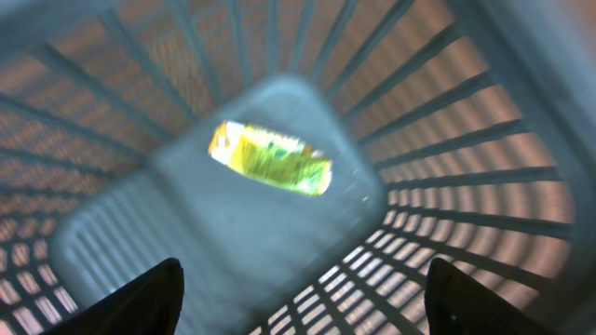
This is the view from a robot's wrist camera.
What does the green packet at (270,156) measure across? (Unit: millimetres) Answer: Around 64 millimetres.
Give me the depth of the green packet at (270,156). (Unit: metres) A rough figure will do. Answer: Around 0.38 metres.
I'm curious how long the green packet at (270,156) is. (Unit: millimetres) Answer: Around 154 millimetres.
